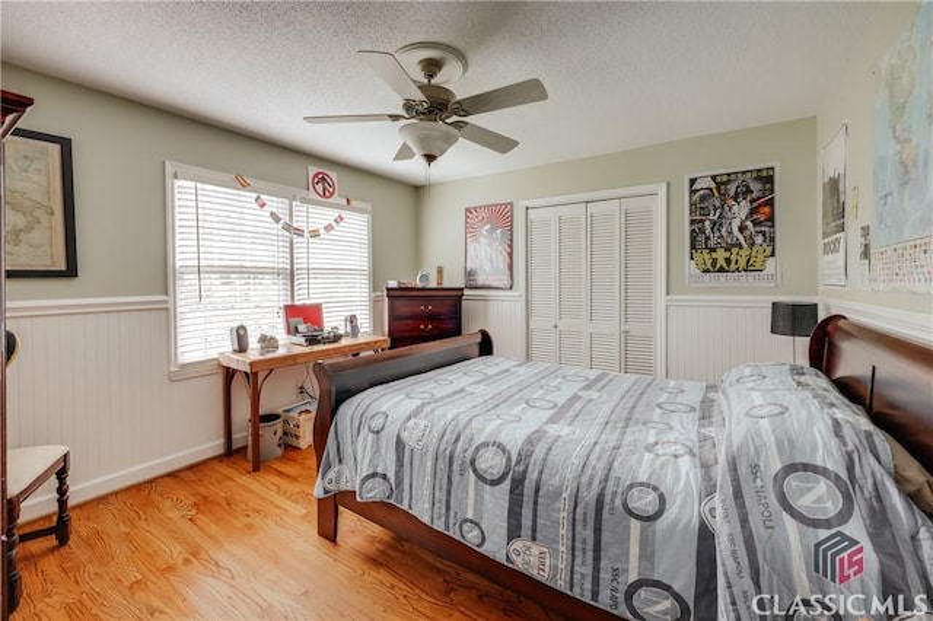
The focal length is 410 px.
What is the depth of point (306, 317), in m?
3.68
